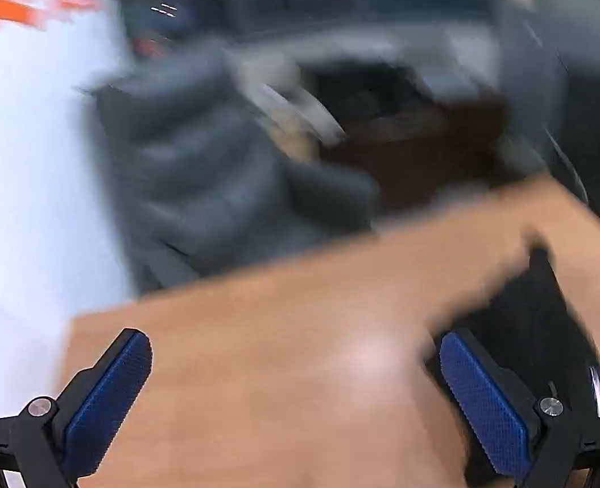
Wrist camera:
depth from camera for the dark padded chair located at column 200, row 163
About 1.064 m
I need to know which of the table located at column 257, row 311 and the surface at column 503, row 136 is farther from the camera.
The surface at column 503, row 136
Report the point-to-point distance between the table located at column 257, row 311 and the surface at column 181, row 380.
About 0.211 m
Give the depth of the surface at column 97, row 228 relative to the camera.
About 1.028 m
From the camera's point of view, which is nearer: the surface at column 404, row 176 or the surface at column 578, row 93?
The surface at column 578, row 93
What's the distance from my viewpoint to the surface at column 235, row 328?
About 0.693 m
